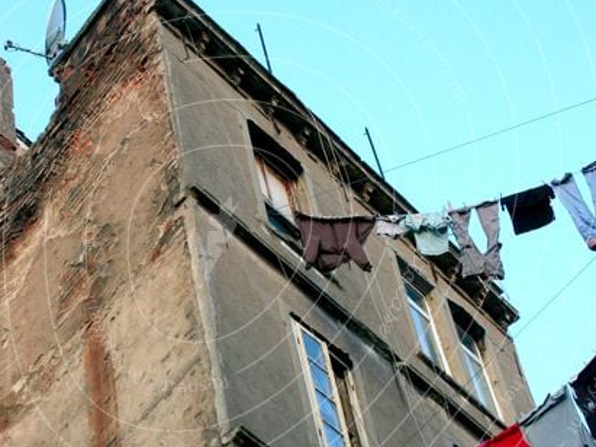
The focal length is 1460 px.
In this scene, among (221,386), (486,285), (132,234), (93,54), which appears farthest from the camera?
(486,285)

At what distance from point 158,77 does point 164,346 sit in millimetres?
4545

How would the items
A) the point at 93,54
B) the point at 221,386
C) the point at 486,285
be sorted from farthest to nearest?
the point at 486,285 → the point at 93,54 → the point at 221,386

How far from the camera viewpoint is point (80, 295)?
56.2ft

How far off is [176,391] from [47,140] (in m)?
6.44

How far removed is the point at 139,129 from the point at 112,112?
38.3 inches

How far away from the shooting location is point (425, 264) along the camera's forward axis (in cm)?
2279

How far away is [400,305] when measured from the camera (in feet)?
68.2

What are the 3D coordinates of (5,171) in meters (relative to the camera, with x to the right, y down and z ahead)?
(-4.20, -0.74, 20.85)

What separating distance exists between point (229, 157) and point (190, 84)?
1.16 m

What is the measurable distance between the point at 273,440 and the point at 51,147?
22.8ft

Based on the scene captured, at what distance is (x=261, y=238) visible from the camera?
1729cm

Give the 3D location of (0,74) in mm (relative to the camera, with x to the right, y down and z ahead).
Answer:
(-4696, -2352, 23026)

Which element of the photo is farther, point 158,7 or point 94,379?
point 158,7

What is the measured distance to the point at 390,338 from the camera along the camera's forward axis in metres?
19.4

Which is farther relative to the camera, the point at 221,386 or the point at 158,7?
the point at 158,7

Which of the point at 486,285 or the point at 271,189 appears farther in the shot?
the point at 486,285

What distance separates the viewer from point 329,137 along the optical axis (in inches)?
847

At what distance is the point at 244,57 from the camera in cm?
2018

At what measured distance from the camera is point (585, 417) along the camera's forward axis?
15.9m

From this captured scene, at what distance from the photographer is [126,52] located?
1950 centimetres

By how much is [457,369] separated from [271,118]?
461cm

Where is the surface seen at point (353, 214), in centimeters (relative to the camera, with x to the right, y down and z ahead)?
(80, -14, 2144)
